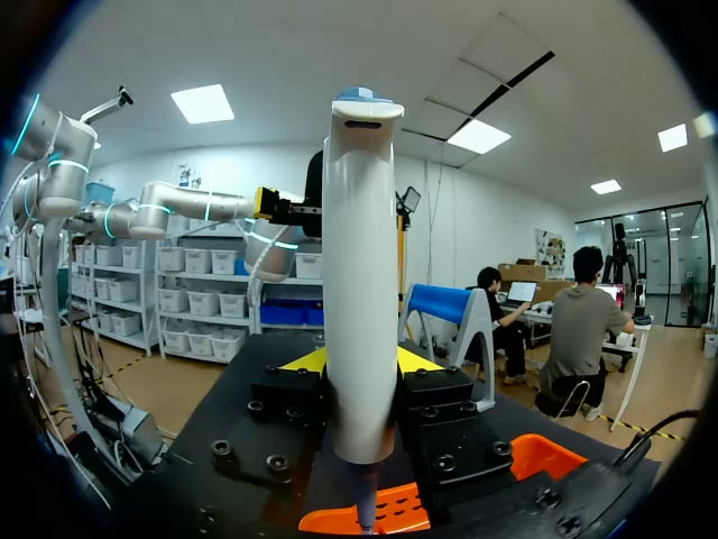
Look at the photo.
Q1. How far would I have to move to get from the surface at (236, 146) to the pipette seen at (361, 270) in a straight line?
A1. 3.28 metres.

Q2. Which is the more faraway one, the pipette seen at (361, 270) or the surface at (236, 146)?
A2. The surface at (236, 146).

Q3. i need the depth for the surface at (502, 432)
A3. 0.30 metres.

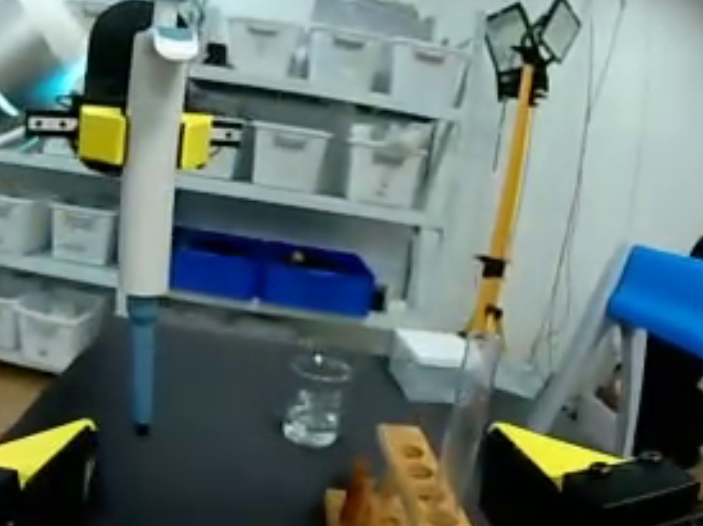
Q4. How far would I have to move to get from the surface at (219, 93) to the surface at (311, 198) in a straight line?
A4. 0.73 metres.

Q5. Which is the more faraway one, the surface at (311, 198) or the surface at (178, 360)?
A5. The surface at (311, 198).

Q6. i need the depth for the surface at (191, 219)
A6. 2.46 metres.

